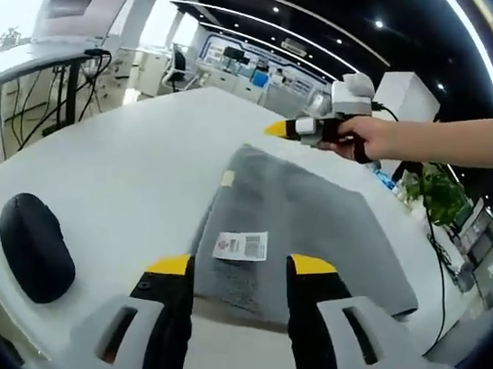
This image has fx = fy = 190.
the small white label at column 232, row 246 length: 5.2 cm
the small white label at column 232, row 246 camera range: 17.5 cm
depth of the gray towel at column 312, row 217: 29.3 cm
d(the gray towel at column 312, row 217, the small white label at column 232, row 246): 16.8 cm
